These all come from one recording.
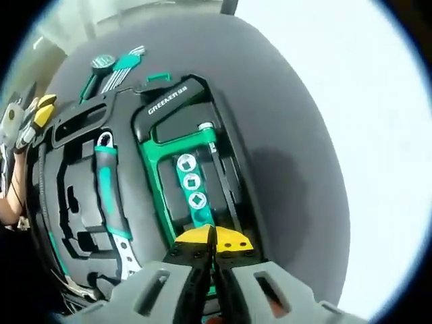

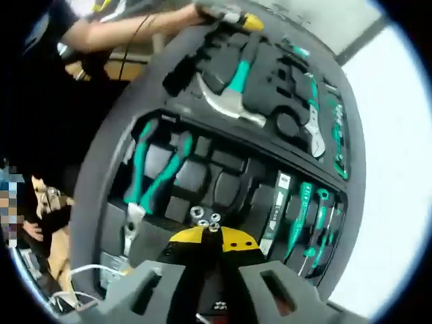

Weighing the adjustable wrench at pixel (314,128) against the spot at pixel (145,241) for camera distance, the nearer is the spot at pixel (145,241).
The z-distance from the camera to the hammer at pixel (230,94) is 16.6 cm.
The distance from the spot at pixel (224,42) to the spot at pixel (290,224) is 32.9 cm.
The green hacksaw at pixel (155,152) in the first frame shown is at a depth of 12.9 cm.
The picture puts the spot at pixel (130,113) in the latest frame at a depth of 17.1 cm.
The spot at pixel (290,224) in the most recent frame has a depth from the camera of 15.2 cm.
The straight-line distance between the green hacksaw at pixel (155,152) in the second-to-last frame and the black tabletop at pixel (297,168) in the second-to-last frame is 18.7 cm.
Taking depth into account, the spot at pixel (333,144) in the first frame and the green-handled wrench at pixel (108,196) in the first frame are 38.3 cm apart.
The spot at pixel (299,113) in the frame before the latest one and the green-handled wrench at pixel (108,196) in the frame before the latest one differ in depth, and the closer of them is the green-handled wrench at pixel (108,196) in the frame before the latest one.
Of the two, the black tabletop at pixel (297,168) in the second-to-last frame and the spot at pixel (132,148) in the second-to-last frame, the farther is the black tabletop at pixel (297,168) in the second-to-last frame.
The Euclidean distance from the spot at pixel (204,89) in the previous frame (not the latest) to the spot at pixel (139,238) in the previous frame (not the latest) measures 17.2 cm.
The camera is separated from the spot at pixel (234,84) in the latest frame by 17.0 cm.
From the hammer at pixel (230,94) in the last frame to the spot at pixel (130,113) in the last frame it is 14.1 cm.
